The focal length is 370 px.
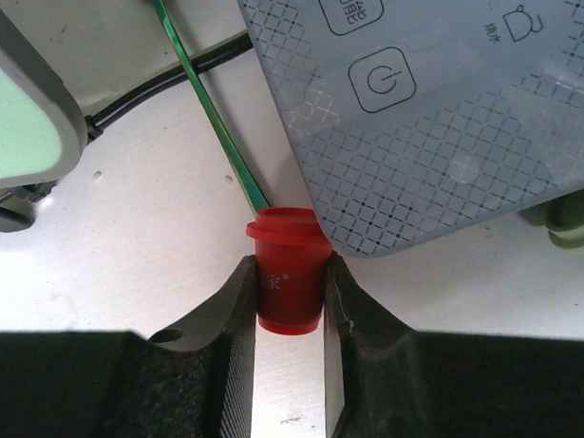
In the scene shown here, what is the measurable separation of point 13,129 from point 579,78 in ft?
0.521

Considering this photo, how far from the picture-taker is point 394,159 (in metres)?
0.107

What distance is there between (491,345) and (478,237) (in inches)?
5.00

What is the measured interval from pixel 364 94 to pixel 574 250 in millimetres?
87

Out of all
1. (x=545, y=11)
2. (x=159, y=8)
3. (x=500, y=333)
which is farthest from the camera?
(x=159, y=8)

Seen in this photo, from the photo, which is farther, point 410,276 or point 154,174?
point 154,174

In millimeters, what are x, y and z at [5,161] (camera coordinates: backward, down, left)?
(-120, -18, 93)

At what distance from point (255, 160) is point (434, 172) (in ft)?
0.266

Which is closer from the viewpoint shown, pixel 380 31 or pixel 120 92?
pixel 380 31

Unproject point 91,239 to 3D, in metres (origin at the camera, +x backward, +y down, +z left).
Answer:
(-0.178, 0.010, 0.096)

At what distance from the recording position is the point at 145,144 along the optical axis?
0.174 m

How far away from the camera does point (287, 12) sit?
11.3cm

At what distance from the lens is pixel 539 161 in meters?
0.100

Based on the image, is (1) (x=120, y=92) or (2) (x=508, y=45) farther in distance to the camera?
(1) (x=120, y=92)

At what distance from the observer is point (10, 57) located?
90 millimetres

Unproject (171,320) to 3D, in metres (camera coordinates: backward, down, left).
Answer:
(-0.170, 0.046, 0.055)

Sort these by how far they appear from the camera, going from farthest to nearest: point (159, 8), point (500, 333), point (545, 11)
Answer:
point (159, 8) > point (500, 333) > point (545, 11)

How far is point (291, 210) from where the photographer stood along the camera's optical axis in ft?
0.456

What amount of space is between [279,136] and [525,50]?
3.62 inches

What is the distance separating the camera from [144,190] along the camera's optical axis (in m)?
0.173

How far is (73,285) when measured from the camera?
0.588 feet

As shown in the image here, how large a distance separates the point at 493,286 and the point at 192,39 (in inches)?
6.55

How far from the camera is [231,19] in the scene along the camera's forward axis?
0.166m
